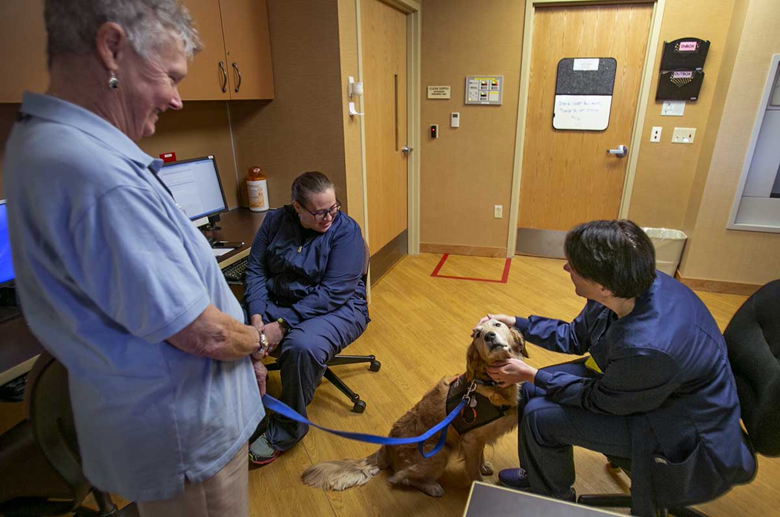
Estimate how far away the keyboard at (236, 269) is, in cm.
215.4
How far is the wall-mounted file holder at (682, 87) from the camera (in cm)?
333.6
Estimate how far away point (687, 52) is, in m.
3.27
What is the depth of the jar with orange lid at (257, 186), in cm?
293.4
